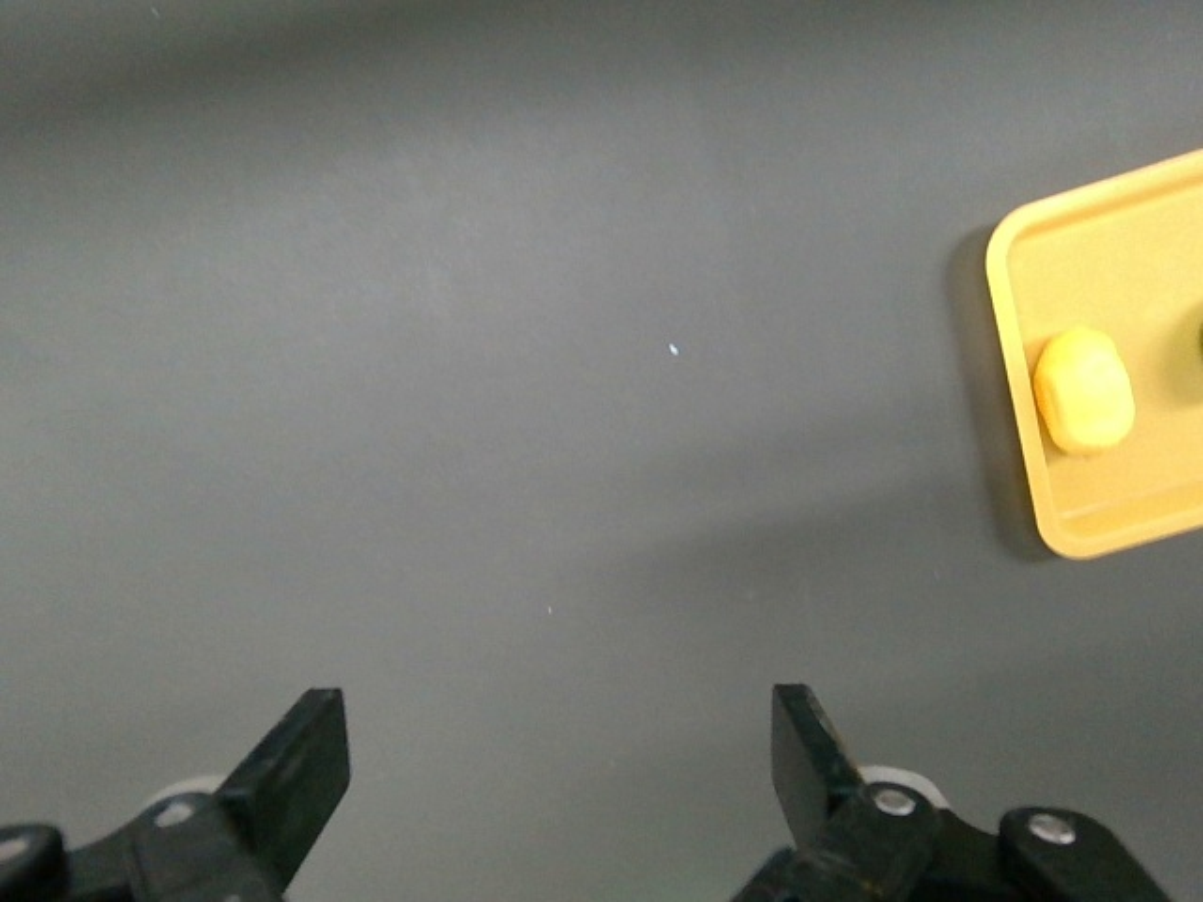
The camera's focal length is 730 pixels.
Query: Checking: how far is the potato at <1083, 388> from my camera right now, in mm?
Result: 505 mm.
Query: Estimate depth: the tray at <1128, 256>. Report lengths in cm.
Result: 52.6 cm.
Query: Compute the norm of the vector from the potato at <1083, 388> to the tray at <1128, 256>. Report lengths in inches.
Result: 4.3 in.
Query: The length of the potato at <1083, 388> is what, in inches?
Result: 3.5 in.
